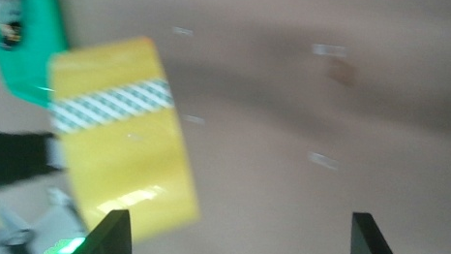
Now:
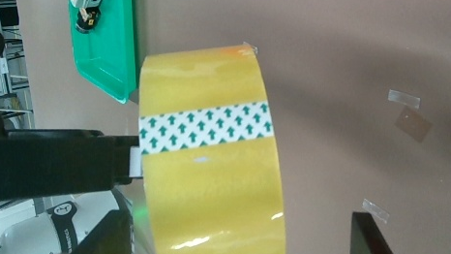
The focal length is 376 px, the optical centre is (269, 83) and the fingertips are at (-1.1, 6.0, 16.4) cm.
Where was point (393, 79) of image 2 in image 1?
[316, 34]
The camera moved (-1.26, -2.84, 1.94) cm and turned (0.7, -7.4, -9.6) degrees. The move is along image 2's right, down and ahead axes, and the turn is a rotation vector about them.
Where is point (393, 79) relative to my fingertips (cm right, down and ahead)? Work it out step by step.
Same point in image 1: (316, 34)
Lens distortion: small
With the camera's turn undone = (316, 34) rotated by (-0.7, 7.4, 9.6) degrees = (374, 50)
Shift in y = 50 - 79 = -29 px
Pixels from centre = 50 - 83 = -33 px
Depth = (focal length × move down - pixels from centre × move ahead) / shift = (376 × (-2.84) - (-33) × 1.94) / (-29) = (-1067.84 - (-64.02)) / (-29) = -1003.82 / (-29) = 34.6 cm
Right of the camera = (x - centre x) × depth / focal length = (393 - 269) × 34.6 / 376 = 11.4 cm
Down from the camera = (y - centre y) × depth / focal length = (79 - 83) × 34.6 / 376 = -0.4 cm
From the fingertips = (right, down, depth) - fingertips = (11.4, -0.4, 34.6) - (-1.1, 6.0, 16.4) = (12.5, -6.4, 18.2) cm
Between the fingers? no
